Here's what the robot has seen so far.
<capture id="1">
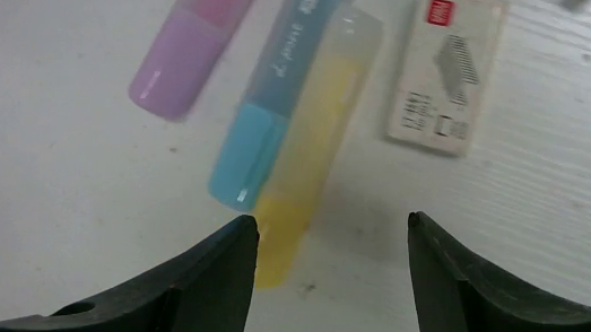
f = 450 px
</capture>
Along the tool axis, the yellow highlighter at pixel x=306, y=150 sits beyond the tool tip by 3.5 cm.
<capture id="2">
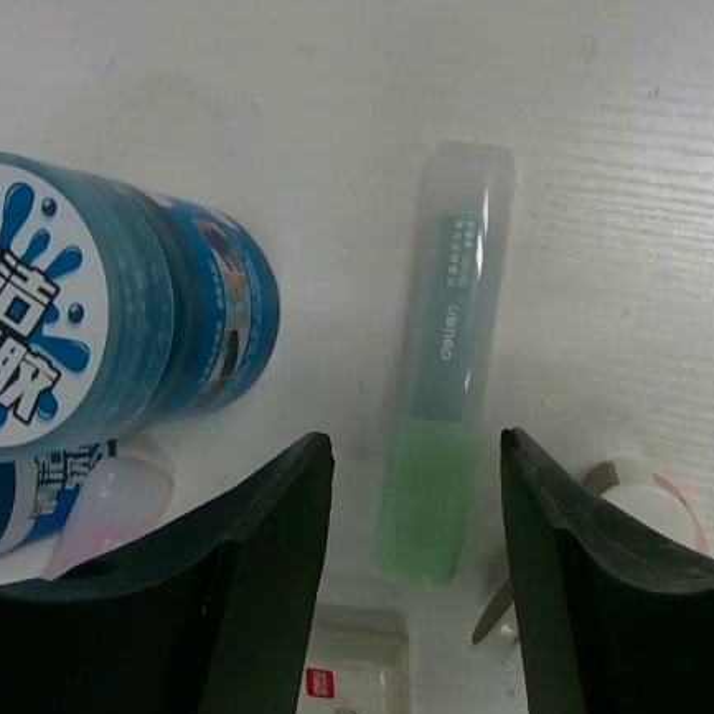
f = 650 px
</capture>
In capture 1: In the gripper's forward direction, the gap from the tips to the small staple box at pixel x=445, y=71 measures 4.4 cm.
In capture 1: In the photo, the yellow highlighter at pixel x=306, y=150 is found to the left of the gripper.
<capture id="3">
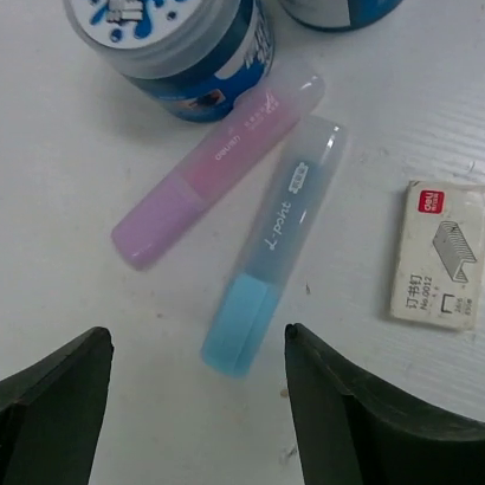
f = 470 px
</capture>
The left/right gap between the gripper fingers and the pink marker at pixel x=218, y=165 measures 0.7 cm to the right.
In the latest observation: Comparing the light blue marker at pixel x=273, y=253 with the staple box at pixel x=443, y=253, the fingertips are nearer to the light blue marker.
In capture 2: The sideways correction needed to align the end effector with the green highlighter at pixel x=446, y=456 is 0.7 cm to the right.
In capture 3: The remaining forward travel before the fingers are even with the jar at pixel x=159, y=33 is 8.4 cm.
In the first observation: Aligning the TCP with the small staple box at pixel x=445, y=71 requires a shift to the right.
